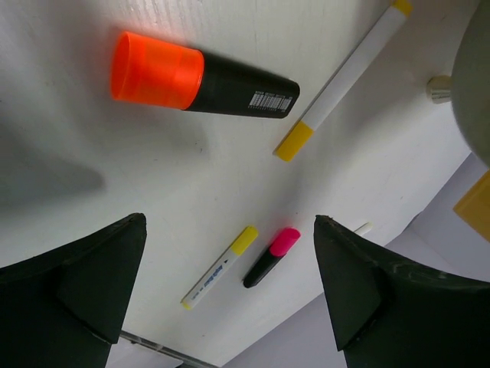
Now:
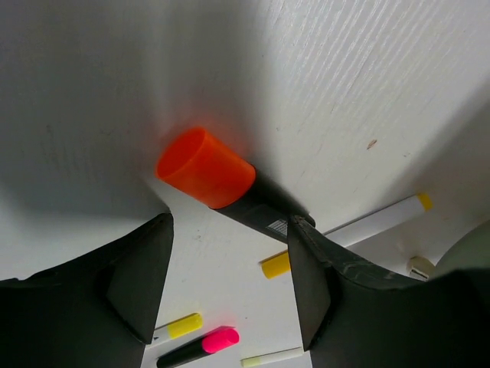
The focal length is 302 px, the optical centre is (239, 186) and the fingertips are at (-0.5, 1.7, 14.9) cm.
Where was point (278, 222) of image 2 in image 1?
[257, 96]
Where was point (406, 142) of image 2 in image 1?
out of view
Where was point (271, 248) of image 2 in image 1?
[274, 131]
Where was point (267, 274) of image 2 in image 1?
[286, 159]
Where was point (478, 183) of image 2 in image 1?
out of view
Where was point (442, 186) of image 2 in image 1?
out of view
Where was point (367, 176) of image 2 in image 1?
[325, 9]
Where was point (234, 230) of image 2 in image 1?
[228, 128]
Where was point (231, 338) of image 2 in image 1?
[293, 235]
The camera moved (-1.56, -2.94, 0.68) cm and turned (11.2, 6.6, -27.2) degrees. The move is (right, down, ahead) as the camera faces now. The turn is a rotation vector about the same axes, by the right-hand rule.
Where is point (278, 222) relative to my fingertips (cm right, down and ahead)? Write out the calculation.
Match in image 1: (257, 96)
Lens distortion: small
With the camera's turn undone = (257, 96) rotated by (-11.2, -6.6, 27.2) degrees = (247, 165)
Disparity in y = 165 − 222 = -57 px
Pixels from centre = 165 − 186 = -21 px
Depth = (focal length × move down − pixels from centre × move ahead) ÷ disparity = (302 × (-2.94) − (-21) × 0.68) ÷ (-57) = (-887.88 − (-14.28)) ÷ (-57) = -873.6 ÷ (-57) = 15.3 cm
Right of the camera = (x − centre x) × depth ÷ focal length = (278 − 239) × 15.3 ÷ 302 = 2.0 cm
Down from the camera = (y − centre y) × depth ÷ focal length = (222 − 186) × 15.3 ÷ 302 = 1.8 cm
From the fingertips = (right, down, depth) − fingertips = (2.0, 1.8, 15.3) − (-0.5, 1.7, 14.9) = (2.5, 0.1, 0.4) cm
Between the fingers? maybe
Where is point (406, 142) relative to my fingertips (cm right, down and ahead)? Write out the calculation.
Match in image 1: out of view, so can't triangulate
Estimated depth ≈ 15.4 cm
Right of the camera = (x − centre x) × depth ÷ focal length = (406 − 239) × 15.4 ÷ 302 = 8.5 cm
Down from the camera = (y − centre y) × depth ÷ focal length = (142 − 186) × 15.4 ÷ 302 = -2.2 cm
From the fingertips = (right, down, depth) − fingertips = (8.5, -2.2, 15.4) − (-0.5, 1.7, 14.9) = (9.0, -3.9, 0.5) cm
Between the fingers? no
